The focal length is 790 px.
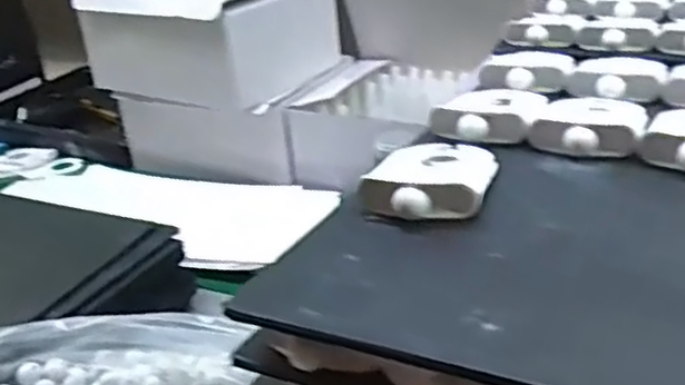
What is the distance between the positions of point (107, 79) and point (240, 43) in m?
0.203

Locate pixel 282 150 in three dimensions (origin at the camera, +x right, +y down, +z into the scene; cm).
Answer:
(-6.9, -4.9, 92.5)

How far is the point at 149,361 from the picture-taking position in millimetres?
570

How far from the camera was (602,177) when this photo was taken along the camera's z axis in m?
0.386

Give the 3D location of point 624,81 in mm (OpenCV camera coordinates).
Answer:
(171, -67, 469)

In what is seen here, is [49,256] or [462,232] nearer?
[462,232]

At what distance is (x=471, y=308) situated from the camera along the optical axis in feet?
0.979

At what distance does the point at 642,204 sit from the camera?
35.8 cm

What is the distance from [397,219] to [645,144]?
13.9 cm

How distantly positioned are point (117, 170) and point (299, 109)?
36.1 cm

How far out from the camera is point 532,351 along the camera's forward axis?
0.888 ft

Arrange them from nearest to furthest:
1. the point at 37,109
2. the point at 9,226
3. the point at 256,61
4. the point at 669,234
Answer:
the point at 669,234
the point at 256,61
the point at 9,226
the point at 37,109

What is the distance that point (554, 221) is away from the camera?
0.353m

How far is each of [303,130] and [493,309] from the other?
625mm

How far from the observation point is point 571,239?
1.114 feet

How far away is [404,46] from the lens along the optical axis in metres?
1.024

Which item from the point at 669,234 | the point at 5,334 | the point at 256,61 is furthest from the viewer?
the point at 256,61

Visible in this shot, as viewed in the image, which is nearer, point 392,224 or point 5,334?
point 392,224

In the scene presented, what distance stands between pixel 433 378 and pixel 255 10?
63.6cm

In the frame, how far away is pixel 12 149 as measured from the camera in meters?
1.152

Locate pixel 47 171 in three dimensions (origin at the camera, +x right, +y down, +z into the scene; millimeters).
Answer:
(-382, -27, 1049)

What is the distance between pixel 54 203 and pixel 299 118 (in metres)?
0.388
